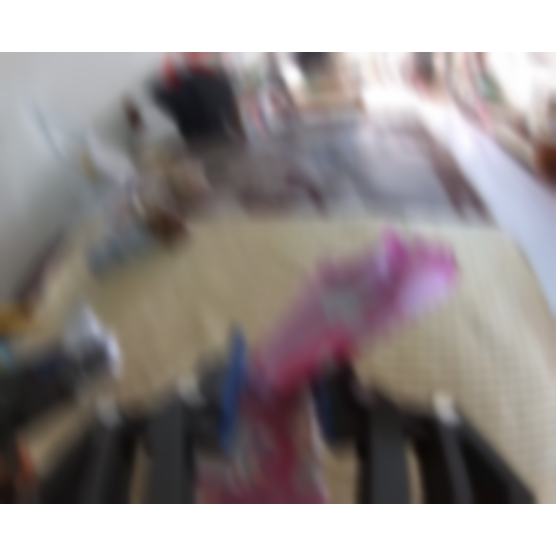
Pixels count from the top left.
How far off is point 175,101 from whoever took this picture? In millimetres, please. 742 millimetres.
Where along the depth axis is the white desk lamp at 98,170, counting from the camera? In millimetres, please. 548 millimetres.
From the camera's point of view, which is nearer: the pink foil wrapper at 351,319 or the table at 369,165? The pink foil wrapper.
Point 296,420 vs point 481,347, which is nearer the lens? Point 296,420.
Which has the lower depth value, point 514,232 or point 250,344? Point 250,344.
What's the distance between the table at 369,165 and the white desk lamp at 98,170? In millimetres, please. 617 millimetres.
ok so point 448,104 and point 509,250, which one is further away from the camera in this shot Point 448,104.
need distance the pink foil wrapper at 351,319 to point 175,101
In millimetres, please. 957 millimetres.
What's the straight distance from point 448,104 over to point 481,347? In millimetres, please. 4260 millimetres.
